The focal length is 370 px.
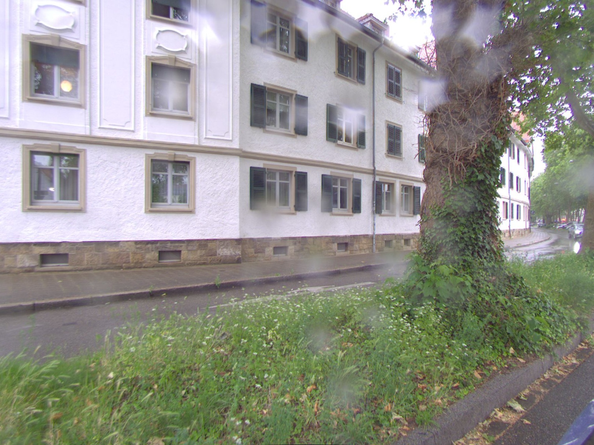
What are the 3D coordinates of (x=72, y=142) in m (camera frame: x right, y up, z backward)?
(-6.58, 2.26, -10.97)

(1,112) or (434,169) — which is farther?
(1,112)

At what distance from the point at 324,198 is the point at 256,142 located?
12.4ft

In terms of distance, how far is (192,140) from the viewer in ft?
40.0

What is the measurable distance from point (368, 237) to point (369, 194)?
194 cm

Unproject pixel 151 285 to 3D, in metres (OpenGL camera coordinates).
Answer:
(-3.28, -1.36, -8.44)

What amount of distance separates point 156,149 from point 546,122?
18912 millimetres

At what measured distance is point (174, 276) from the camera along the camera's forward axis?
1012cm

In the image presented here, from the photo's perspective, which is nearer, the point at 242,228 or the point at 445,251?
the point at 445,251

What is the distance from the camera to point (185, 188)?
41.7 ft

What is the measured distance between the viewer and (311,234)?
1503cm

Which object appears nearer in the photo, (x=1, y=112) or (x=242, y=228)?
(x=1, y=112)

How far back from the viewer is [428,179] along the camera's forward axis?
507 centimetres

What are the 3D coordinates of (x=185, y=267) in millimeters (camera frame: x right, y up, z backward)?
(-3428, -1350, -11464)

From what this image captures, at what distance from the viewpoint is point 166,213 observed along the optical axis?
39.4ft

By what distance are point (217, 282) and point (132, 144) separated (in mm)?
5367

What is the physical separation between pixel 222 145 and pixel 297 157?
3.14m

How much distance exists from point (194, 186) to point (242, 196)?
1778mm

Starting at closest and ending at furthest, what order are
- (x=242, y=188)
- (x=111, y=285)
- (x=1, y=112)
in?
(x=111, y=285), (x=1, y=112), (x=242, y=188)

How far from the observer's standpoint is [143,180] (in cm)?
1174

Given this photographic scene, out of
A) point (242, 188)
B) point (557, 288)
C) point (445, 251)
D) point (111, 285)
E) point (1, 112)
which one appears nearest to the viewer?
point (445, 251)

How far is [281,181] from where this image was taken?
14.9 m

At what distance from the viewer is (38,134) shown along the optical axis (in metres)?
10.6
